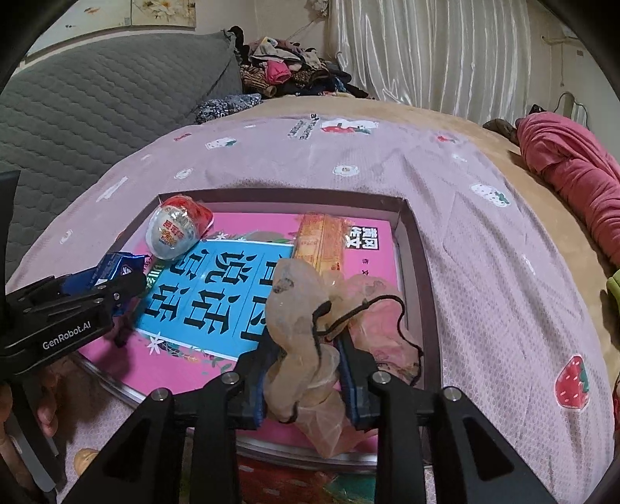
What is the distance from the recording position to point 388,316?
11.0cm

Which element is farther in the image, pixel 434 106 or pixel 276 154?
pixel 434 106

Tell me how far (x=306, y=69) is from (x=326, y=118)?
1193mm

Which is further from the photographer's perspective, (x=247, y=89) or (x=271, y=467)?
(x=247, y=89)

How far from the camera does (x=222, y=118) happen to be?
2.688 feet

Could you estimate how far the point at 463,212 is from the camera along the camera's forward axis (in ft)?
0.801

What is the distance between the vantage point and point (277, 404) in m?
0.080

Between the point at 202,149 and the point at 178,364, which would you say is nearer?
the point at 178,364

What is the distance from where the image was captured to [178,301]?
0.598 feet

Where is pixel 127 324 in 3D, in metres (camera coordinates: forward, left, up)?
(0.165, 0.163, -0.049)

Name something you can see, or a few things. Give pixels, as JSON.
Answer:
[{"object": "black string", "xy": [316, 318]}]

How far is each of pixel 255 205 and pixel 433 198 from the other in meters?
0.216

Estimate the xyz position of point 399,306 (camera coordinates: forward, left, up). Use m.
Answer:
(0.112, -0.046, -0.018)

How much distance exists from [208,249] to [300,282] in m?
0.154

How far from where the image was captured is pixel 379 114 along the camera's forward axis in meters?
0.699

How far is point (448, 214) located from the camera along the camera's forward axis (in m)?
0.240

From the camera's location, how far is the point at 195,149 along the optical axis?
1.451 ft

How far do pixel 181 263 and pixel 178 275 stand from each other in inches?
0.63
